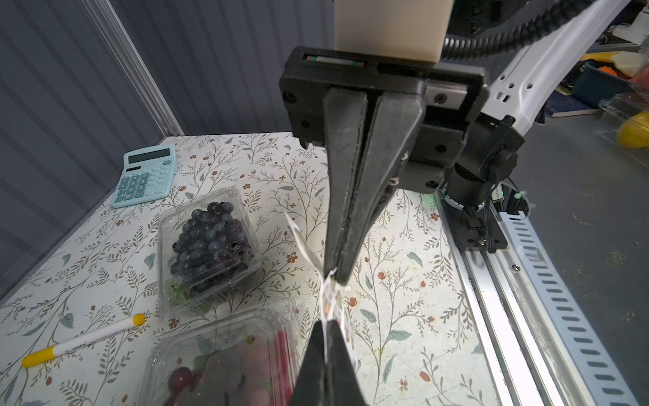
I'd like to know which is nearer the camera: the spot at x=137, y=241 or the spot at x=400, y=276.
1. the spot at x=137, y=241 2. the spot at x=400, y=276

2.

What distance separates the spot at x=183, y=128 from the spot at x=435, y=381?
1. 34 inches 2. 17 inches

1.

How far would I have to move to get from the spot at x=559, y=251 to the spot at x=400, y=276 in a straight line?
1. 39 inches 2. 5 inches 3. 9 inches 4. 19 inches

3.

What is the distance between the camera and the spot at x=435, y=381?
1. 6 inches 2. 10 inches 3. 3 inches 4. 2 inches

2.

